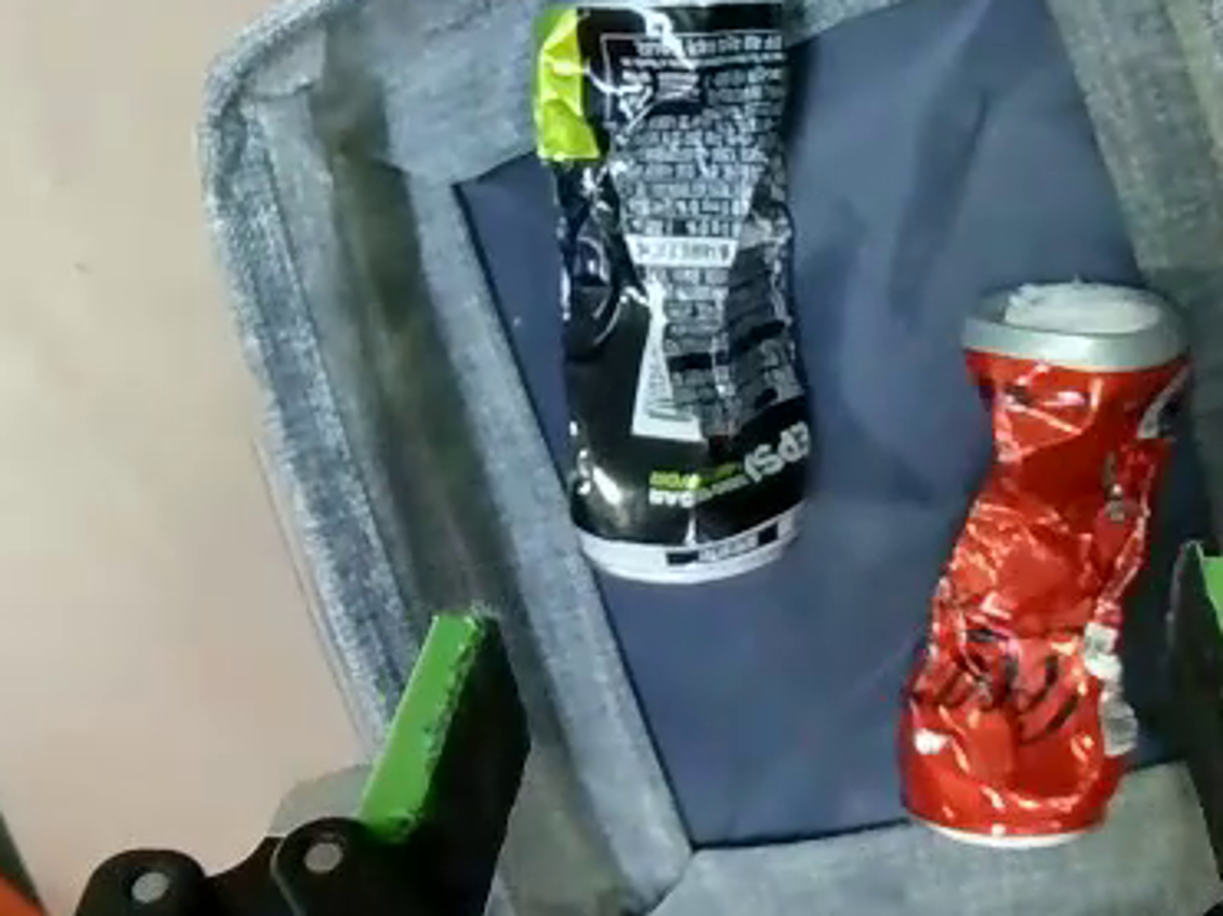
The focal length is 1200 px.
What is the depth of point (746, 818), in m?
0.313
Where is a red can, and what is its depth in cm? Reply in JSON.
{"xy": [1040, 561], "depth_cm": 24.4}
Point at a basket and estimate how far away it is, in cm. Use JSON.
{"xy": [278, 248], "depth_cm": 27.5}
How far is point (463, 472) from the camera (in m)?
0.312
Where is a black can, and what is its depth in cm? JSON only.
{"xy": [674, 281], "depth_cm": 25.8}
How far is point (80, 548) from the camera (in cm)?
41.0
